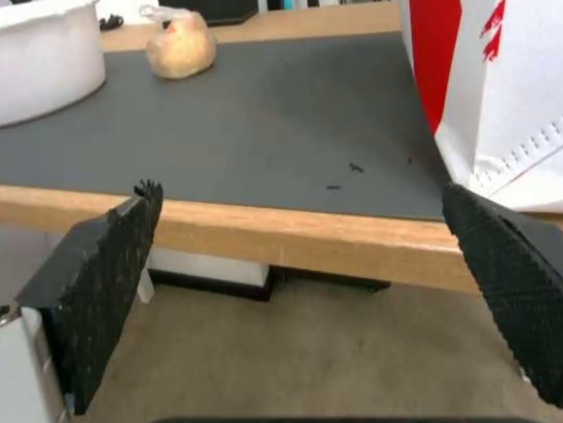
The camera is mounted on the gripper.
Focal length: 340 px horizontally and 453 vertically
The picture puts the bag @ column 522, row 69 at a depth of 19.1 cm.
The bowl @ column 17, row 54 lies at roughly 38.8 cm from the camera.
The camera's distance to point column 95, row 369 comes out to 8.1 cm.
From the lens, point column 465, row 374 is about 99.6 cm away.
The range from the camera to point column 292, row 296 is 129.2 cm.
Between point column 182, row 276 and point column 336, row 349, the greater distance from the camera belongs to point column 182, row 276.
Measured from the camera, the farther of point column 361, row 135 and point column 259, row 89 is point column 259, row 89.
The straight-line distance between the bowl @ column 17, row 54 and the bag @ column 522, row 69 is 49.4 cm.
